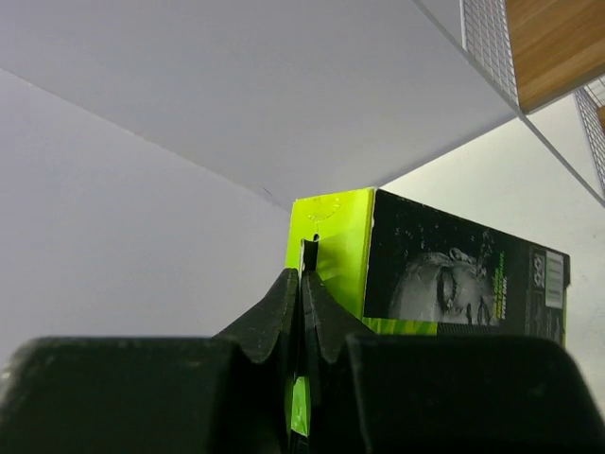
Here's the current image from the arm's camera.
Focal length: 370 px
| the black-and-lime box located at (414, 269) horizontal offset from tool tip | 49 millimetres to the right |
